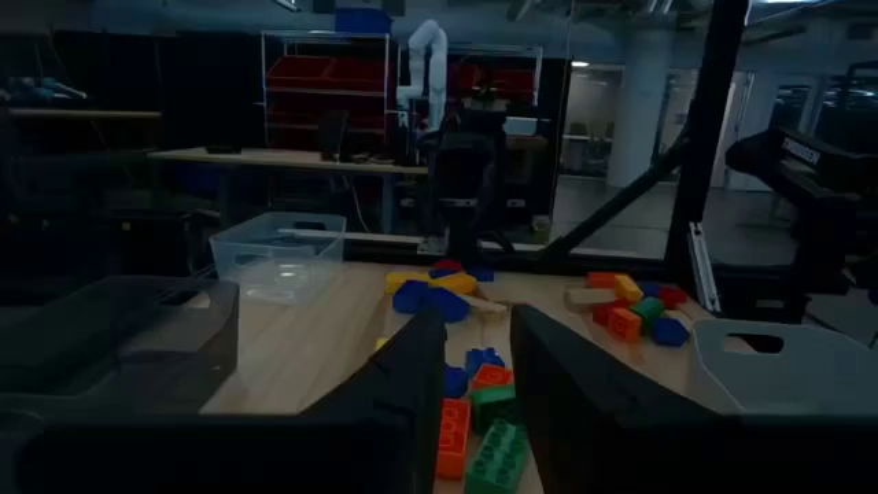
Seen from the wrist camera, the green brick at <495, 468> is offset from the fingertips by 2.7 cm to the right.
The orange brick at <456, 406> lies ahead of the gripper tips, along the gripper axis, by 20.5 cm.
The along-axis distance from the fingertips to the green brick at <495, 468> works out to 14.2 cm.
